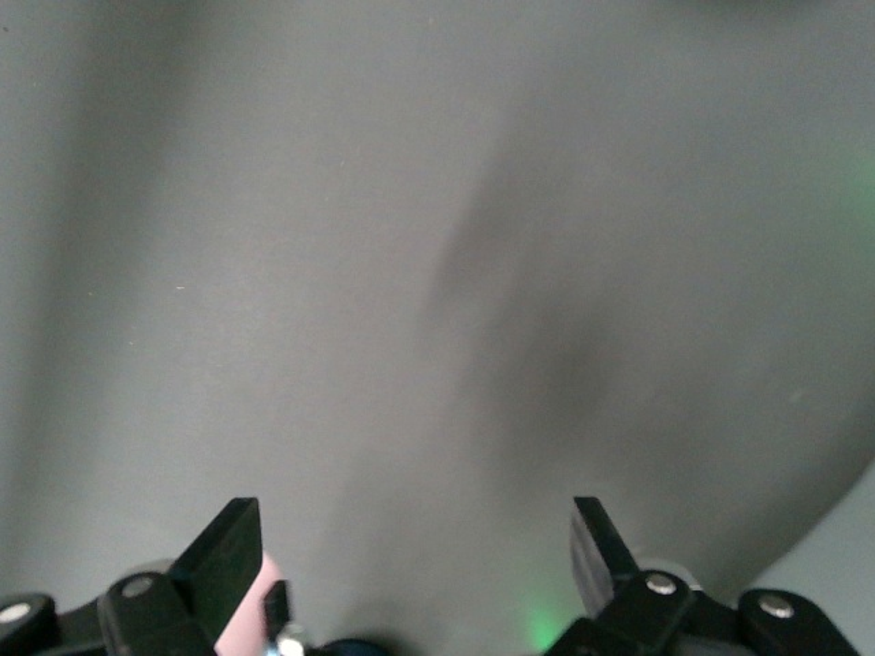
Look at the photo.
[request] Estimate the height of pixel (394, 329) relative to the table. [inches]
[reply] ~0.0 inches
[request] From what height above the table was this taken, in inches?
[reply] ~23.1 inches
